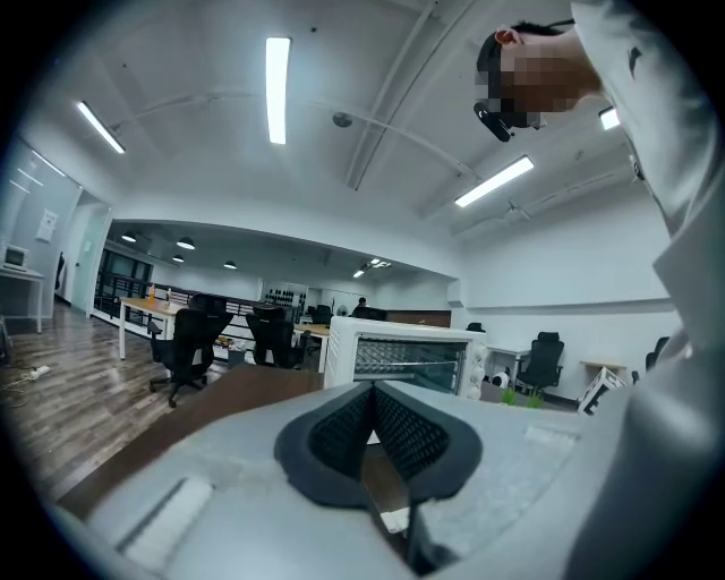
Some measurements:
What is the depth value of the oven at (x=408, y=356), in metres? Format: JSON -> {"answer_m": 0.59}
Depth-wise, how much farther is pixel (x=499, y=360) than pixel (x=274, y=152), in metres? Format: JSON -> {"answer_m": 0.50}
